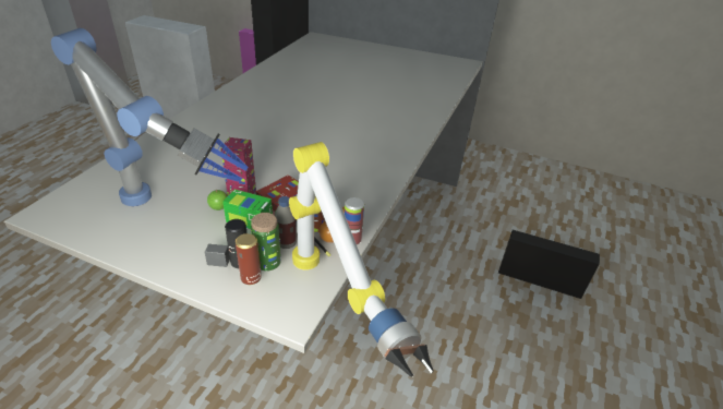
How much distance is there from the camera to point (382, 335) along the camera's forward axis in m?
0.914

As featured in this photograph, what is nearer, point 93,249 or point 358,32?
point 93,249

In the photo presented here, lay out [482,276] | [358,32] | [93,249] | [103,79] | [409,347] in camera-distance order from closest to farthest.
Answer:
1. [409,347]
2. [103,79]
3. [93,249]
4. [482,276]
5. [358,32]

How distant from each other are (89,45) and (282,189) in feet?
2.120

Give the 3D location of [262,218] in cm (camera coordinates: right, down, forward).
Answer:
(-24.9, 3.6, 117.4)

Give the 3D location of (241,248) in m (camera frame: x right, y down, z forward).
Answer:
(-0.286, 0.104, 1.113)

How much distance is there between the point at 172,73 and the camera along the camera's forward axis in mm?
2205

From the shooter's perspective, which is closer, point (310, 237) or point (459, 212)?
point (310, 237)

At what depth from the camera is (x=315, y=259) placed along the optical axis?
1.239m

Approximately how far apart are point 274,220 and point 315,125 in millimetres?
804

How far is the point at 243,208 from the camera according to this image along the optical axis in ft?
4.356

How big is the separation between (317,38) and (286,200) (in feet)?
5.725

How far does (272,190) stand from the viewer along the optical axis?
147.6 centimetres

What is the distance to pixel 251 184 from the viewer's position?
1.468m

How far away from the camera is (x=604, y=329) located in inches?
85.25

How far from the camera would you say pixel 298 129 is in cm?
186.5

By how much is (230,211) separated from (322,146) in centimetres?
45.4
